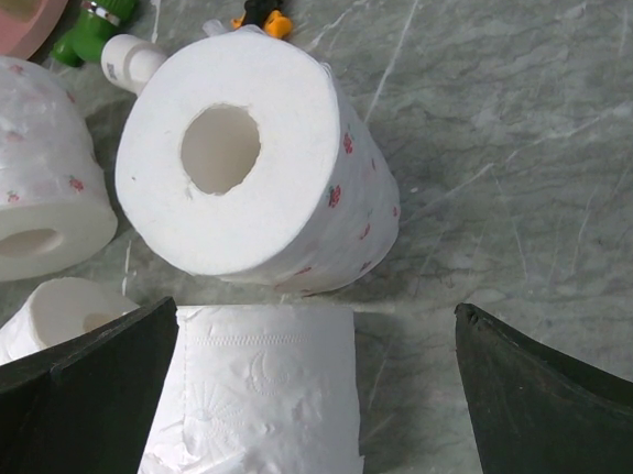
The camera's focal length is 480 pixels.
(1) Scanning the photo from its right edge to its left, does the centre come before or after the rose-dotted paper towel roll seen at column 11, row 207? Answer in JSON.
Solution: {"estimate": "before"}
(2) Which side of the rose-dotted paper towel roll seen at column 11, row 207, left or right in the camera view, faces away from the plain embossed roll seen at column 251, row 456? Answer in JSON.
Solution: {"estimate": "left"}
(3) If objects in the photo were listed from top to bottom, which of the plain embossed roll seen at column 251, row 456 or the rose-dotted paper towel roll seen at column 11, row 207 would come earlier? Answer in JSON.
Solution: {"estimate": "the rose-dotted paper towel roll"}
